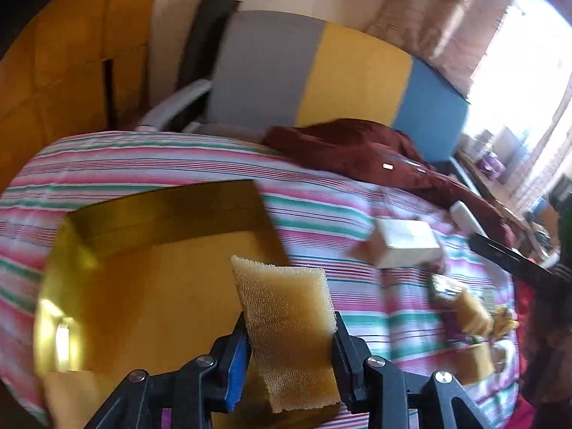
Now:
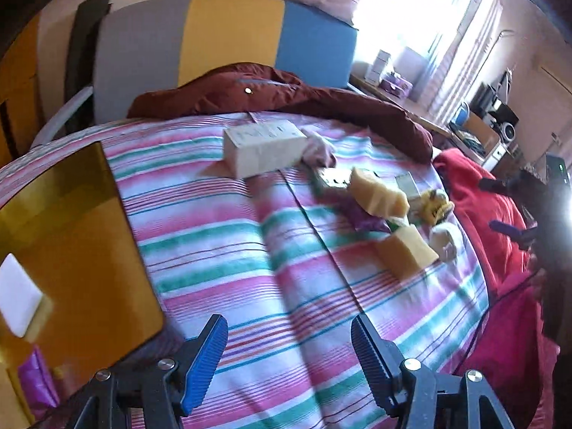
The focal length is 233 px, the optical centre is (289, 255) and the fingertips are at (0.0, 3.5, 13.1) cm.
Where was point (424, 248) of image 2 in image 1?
[487, 363]
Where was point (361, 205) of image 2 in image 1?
[460, 323]
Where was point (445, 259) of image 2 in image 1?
[496, 371]
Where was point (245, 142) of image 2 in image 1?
[396, 243]
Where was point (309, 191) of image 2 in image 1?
[425, 294]
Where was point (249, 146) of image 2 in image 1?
[398, 248]
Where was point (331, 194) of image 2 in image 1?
[439, 302]
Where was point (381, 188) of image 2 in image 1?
[479, 316]
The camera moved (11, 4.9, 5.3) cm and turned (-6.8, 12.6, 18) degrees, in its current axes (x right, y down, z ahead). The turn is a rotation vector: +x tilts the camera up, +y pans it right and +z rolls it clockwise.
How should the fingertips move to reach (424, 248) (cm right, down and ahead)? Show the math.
Match in image 1: (487, 363)
Lens distortion: too large to triangulate
Depth ~ 24.2 cm
Right of the camera ~ 16.0 cm
Down from the camera ~ -0.9 cm
Offset = (right, down, depth) - fingertips = (16.0, -0.9, 24.2) - (0.0, 3.5, 13.1) = (16.0, -4.4, 11.1) cm
Would closing now pinch that exact spot? no
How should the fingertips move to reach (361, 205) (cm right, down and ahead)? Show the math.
Match in image 1: (460, 323)
Lens distortion: too large to triangulate
Depth ~ 25.0 cm
Right of the camera ~ 8.1 cm
Down from the camera ~ -5.7 cm
Offset = (right, down, depth) - fingertips = (8.1, -5.7, 25.0) - (0.0, 3.5, 13.1) = (8.1, -9.2, 11.9) cm
Would closing now pinch that exact spot? no
